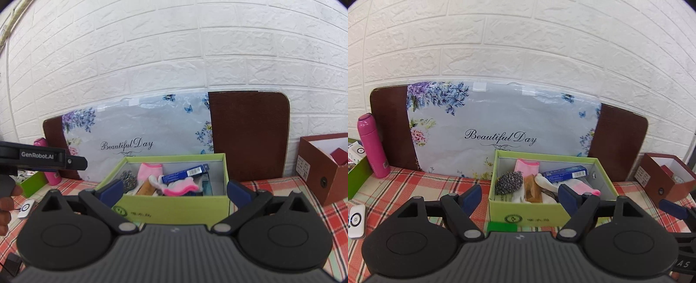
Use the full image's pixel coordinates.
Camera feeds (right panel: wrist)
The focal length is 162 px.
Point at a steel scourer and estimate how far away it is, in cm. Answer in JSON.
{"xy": [509, 182], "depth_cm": 32.9}
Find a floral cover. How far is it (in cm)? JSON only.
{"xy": [500, 122], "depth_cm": 36.3}
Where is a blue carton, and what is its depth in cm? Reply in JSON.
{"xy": [565, 173], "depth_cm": 38.3}
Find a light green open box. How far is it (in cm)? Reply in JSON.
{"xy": [528, 212], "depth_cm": 28.4}
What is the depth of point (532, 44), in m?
0.30
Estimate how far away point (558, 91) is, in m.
0.35
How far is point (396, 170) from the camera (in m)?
0.40
